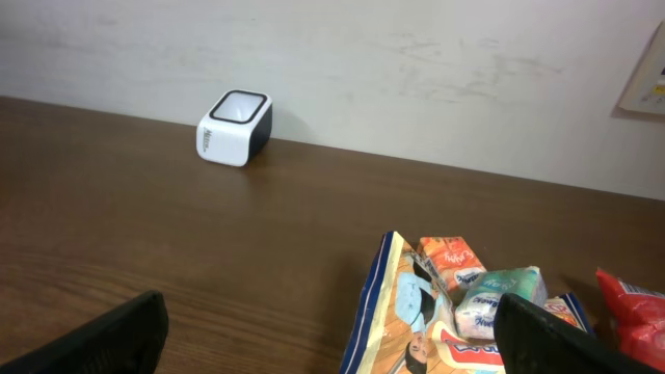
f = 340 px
Q: left or right of the jaws: the red snack packet @ 636,304
A: right
Q: If the hand keeps moving straight where it points, how far until the fingertips are level with the red snack packet @ 636,304?
A: 15.6 cm
